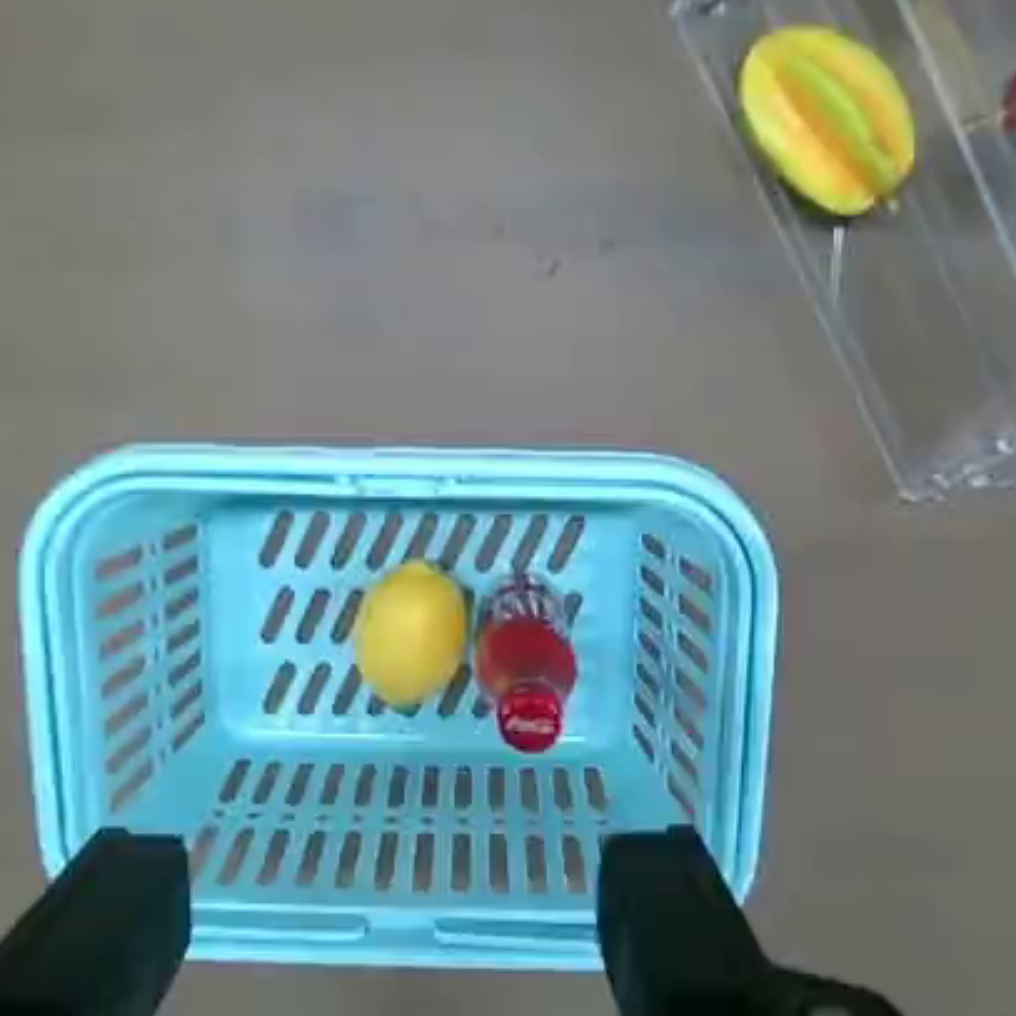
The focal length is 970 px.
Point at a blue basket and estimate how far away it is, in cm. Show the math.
Location: (390, 463)
Endpoints: (27, 704), (773, 712)
Size in pixels = sqrt((773 - 27)^2 + (712 - 704)^2) = 746 px
Real size: about 32.3 cm
Distance from the camera = focal length * real size / size in pixels = 970 * 32.3 / 746 = 42.0 cm
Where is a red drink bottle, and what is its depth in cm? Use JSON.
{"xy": [522, 662], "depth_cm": 44.4}
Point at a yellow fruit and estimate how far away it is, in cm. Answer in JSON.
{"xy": [413, 630], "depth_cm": 53.3}
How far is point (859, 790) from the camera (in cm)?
60.9
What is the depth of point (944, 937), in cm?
62.7
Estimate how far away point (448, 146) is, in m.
0.545
